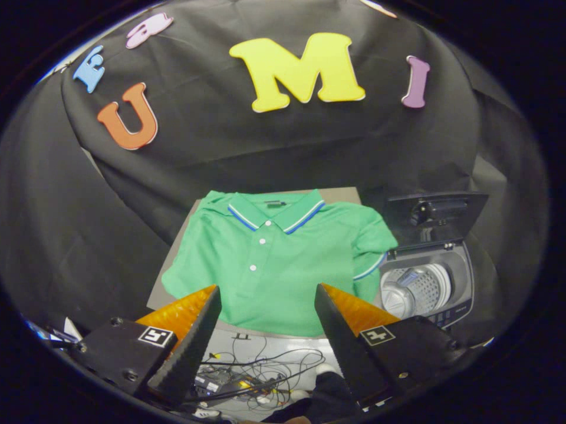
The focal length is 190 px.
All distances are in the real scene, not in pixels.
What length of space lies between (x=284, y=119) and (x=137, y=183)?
2.441 ft

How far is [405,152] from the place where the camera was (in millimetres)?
662

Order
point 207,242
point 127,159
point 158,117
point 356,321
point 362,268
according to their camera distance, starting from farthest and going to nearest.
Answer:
point 127,159, point 158,117, point 207,242, point 362,268, point 356,321

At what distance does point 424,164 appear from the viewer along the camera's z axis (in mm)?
694

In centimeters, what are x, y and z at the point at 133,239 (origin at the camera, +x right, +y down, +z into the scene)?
(-79.1, 16.5, 76.8)

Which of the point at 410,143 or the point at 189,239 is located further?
the point at 410,143

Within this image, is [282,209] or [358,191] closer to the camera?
[282,209]

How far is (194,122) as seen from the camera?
1.736 ft

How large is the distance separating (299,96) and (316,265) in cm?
52.4

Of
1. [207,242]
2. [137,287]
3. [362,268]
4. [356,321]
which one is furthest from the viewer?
[137,287]

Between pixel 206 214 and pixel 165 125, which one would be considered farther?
pixel 165 125

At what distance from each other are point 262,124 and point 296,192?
336 millimetres

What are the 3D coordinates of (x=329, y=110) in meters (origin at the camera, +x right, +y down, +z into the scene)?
(0.155, -0.372, 0.511)

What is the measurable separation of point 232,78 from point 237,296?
0.618 m

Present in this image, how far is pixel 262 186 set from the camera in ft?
2.620

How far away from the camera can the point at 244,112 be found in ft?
1.687

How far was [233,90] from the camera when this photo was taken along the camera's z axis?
0.443 m

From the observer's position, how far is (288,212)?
12.31 inches

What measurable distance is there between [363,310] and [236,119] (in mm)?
638

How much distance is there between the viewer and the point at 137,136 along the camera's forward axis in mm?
522

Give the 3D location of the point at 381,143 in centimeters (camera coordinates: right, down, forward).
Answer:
(39.5, -30.8, 63.3)

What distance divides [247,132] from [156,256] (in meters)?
0.931

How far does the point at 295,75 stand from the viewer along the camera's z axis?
1.311 feet
